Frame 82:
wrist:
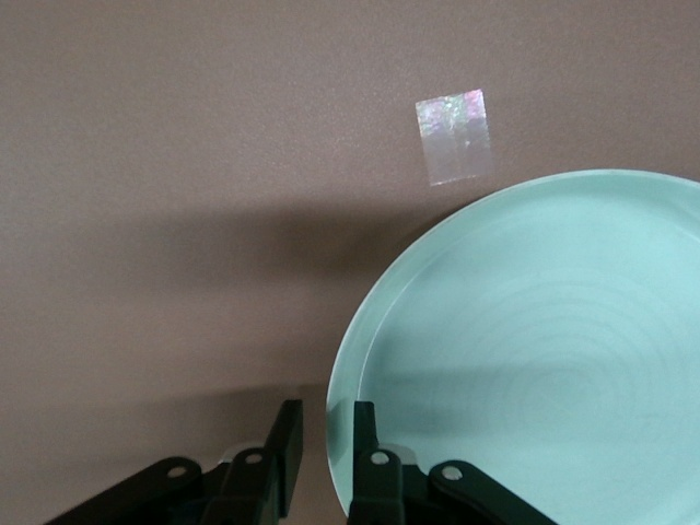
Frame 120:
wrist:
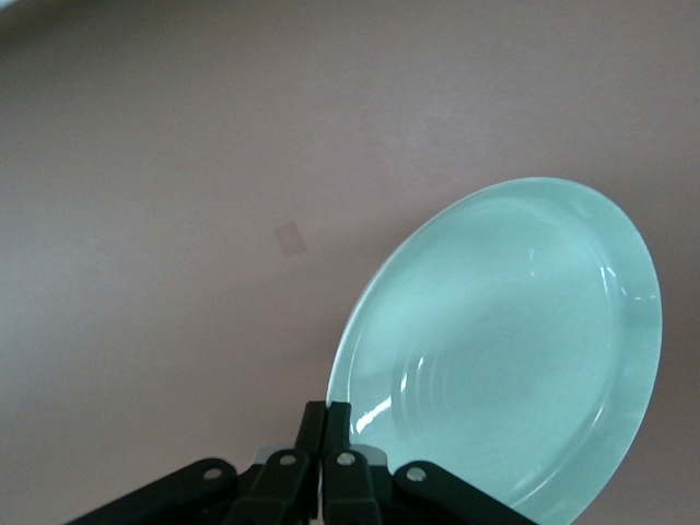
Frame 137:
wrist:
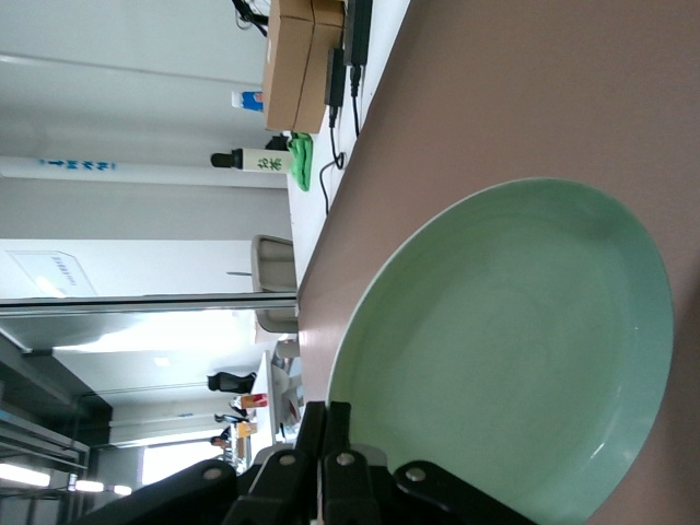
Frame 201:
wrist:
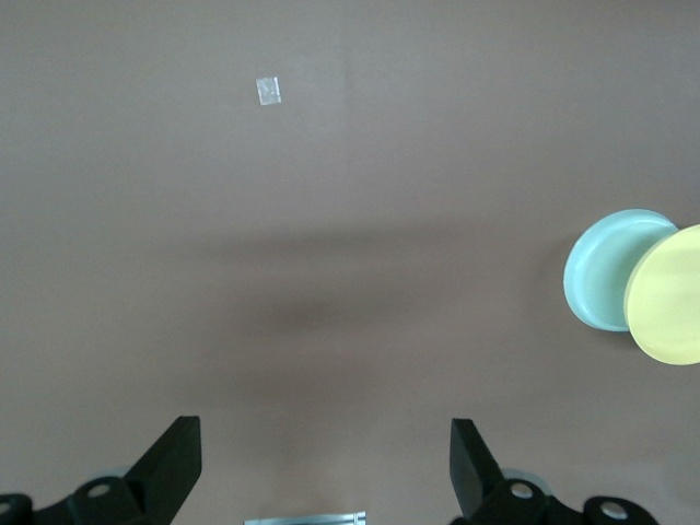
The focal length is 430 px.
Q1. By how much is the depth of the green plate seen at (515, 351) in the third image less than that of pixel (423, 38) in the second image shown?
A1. 14.7 centimetres

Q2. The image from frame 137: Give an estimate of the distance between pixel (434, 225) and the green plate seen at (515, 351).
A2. 7.0 centimetres

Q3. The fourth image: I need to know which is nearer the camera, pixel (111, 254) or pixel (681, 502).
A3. pixel (111, 254)

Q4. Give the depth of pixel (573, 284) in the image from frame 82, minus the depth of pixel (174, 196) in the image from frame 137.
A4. -239.9 centimetres

